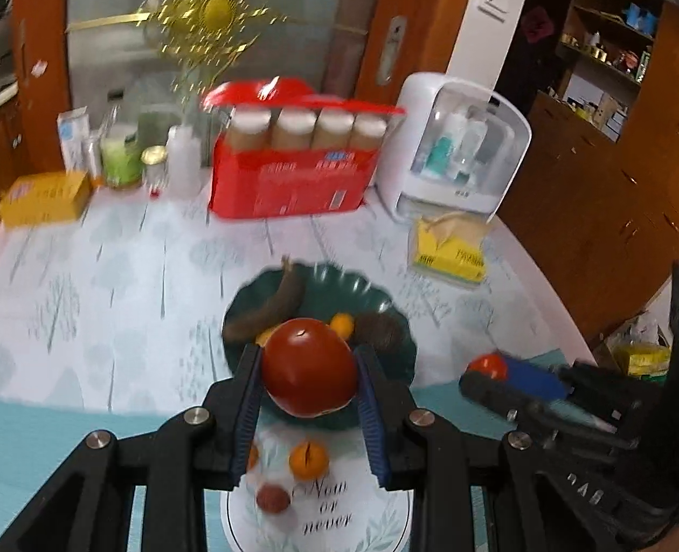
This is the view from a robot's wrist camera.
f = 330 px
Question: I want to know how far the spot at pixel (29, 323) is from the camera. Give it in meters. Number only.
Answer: 0.29

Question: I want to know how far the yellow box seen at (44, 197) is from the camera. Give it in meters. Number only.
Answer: 0.39

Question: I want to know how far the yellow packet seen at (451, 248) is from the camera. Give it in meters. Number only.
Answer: 0.53

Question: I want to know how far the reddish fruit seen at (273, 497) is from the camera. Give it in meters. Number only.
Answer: 0.25

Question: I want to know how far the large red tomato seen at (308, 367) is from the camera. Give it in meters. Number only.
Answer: 0.10

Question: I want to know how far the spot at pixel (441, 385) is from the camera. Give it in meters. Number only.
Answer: 0.41

